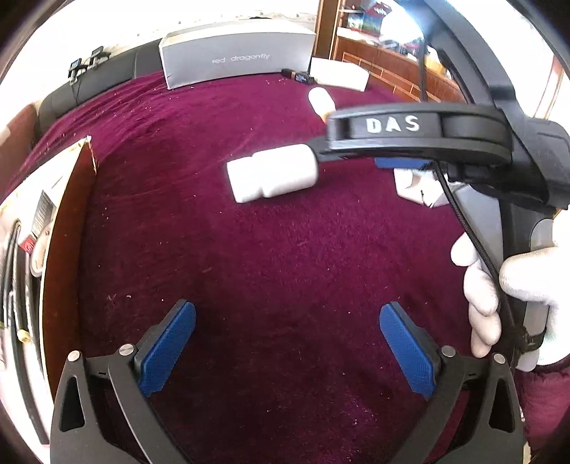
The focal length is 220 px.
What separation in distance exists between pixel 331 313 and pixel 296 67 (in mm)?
461

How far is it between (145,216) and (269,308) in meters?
0.112

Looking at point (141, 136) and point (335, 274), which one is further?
point (141, 136)

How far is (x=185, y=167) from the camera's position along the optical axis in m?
0.169

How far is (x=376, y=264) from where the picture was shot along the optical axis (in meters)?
0.135

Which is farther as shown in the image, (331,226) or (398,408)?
(331,226)

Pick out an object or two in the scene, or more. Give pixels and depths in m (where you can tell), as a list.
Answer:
- white pill bottle [273, 173]: 0.137 m
- brown wall [68, 228]
- grey shoe box [237, 54]

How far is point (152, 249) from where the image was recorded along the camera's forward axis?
0.410 feet

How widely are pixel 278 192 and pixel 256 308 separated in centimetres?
7.7

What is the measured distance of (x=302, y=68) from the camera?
35.3 cm

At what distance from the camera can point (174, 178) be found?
0.161m

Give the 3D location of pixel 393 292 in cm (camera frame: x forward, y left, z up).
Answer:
(12.5, -6.9, -3.2)

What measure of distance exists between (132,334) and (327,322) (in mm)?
112

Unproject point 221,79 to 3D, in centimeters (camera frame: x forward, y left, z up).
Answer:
(31.4, 12.1, 30.5)

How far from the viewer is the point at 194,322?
103 mm

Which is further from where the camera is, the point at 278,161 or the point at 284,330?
the point at 278,161

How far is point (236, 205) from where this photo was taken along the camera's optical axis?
15.0 cm

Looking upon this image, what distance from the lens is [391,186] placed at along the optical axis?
18.0cm
